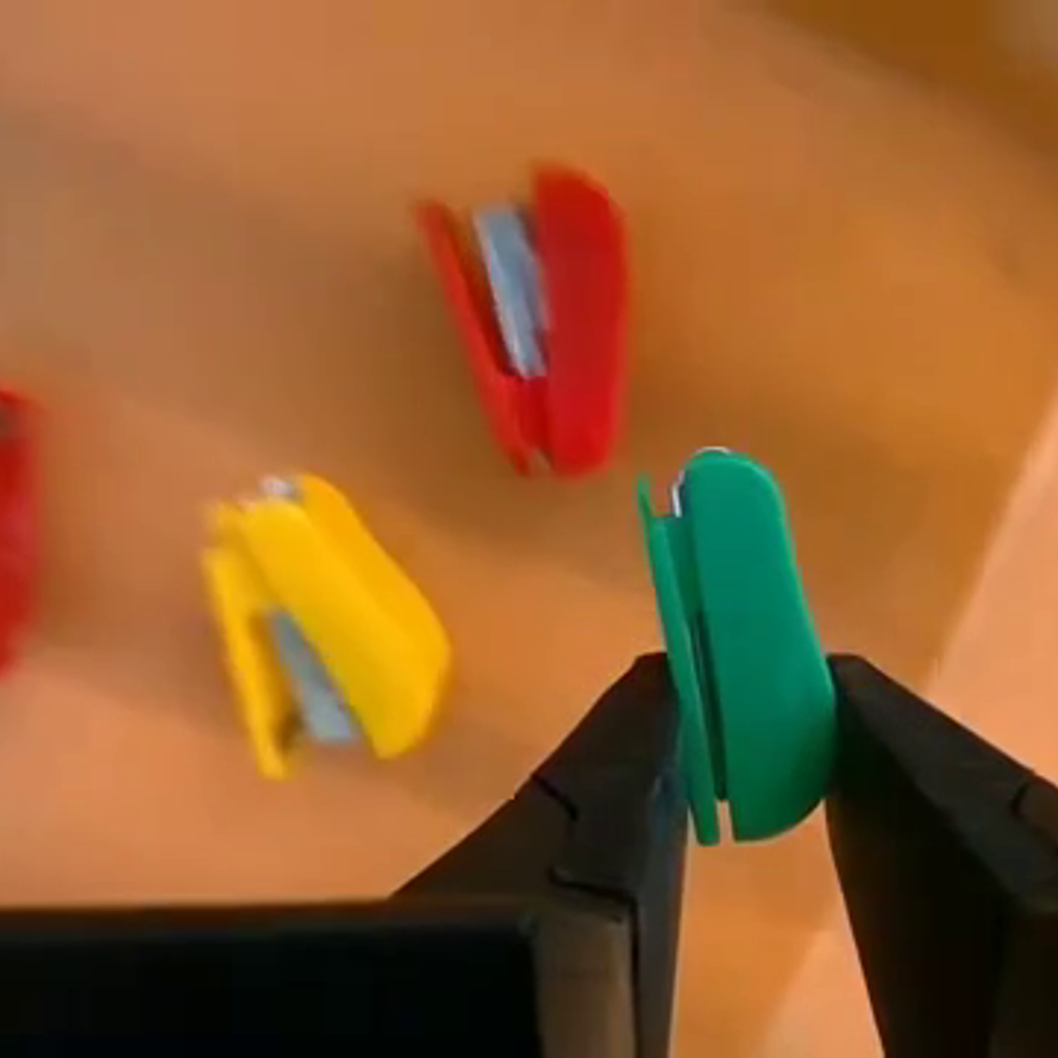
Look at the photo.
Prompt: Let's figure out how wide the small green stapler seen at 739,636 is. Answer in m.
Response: Something like 0.015 m.

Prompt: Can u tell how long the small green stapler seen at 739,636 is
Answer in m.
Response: It measures roughly 0.040 m.

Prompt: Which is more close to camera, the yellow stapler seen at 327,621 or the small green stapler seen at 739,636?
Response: I'd say the small green stapler.

